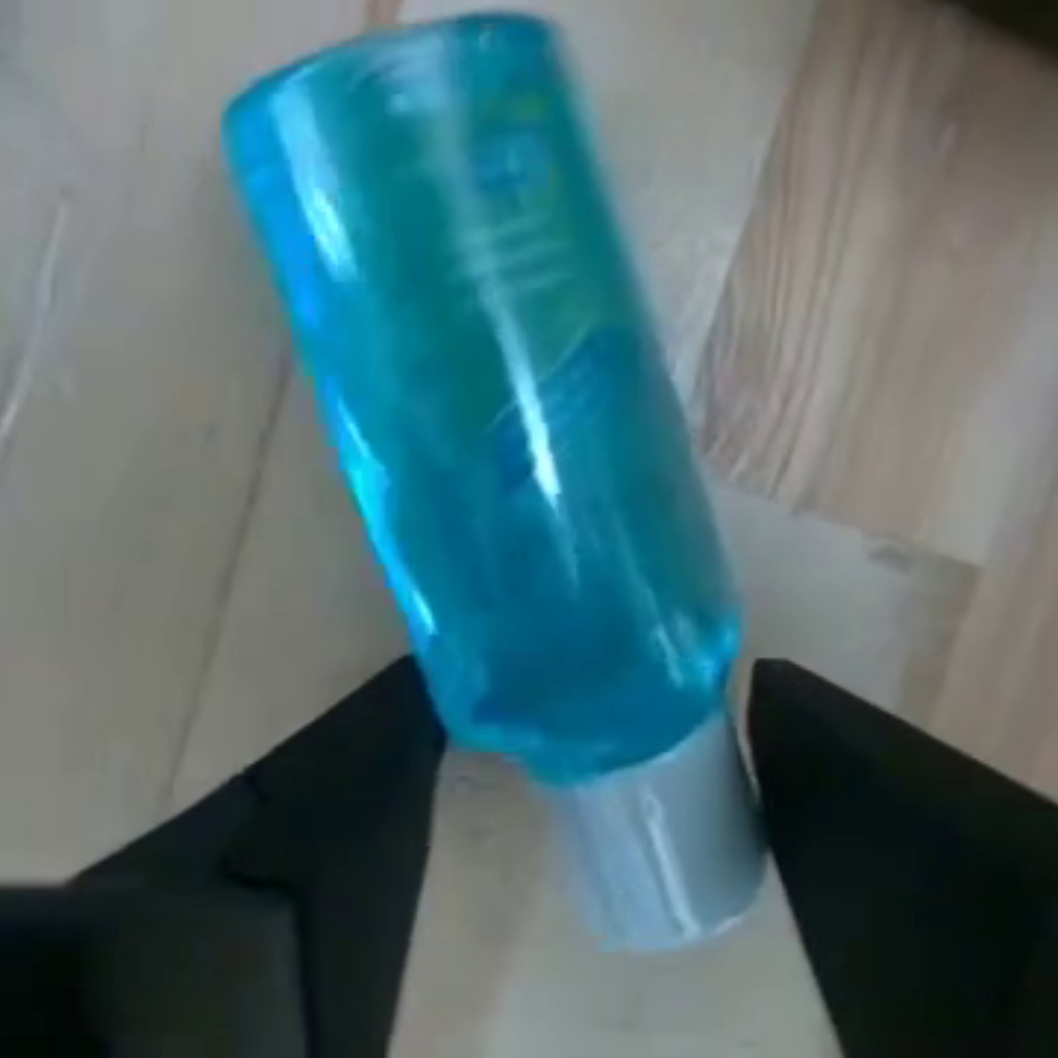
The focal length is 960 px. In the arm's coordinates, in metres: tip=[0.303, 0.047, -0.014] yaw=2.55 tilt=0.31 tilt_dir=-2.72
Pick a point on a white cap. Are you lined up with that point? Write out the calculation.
White cap: at (662, 836)
Spot straight below the gripper: (593, 694)
Error right in the picture ≈ 0.002 m
Error up in the picture ≈ -0.008 m
Picture right, in the arm's axes = (cos(yaw), sin(yaw)) = (cos(2.55), sin(2.55)) = (-0.830, 0.558)
Picture up, in the arm's axes = (-sin(yaw), cos(yaw)) = (-0.558, -0.830)
Move = error right × picture right + error up × picture up = 0.002 × (-0.830, 0.558) + (-0.008) × (-0.558, -0.830) = (0.003, 0.008) m
Goal = tip + move = (0.303, 0.047) + (0.003, 0.008) = (0.306, 0.055) m
Length of the move = √(0.003² + 0.008²) = 0.009 m
Lined up (within 0.02 m)? 0.009 < 0.02, so yes
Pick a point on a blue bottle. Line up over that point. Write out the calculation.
Blue bottle: at (407, 142)
Spot straight below the gripper: (593, 694)
Error right in the picture ≈ -0.022 m
Error up in the picture ≈ 0.053 m
Picture right, in the arm's axes = (cos(yaw), sin(yaw)) = (cos(2.55), sin(2.55)) = (-0.830, 0.558)
Picture up, in the arm's axes = (-sin(yaw), cos(yaw)) = (-0.558, -0.830)
Move = error right × picture right + error up × picture up = -0.022 × (-0.830, 0.558) + 0.053 × (-0.558, -0.830) = (-0.011, -0.056) m
Goal = tip + move = (0.303, 0.047) + (-0.011, -0.056) = (0.292, -0.009) m
Length of the move = √((-0.011)² + (-0.056)²) = 0.057 m
Lined up already (within 0.02 m)? 0.057 ≥ 0.02, so no
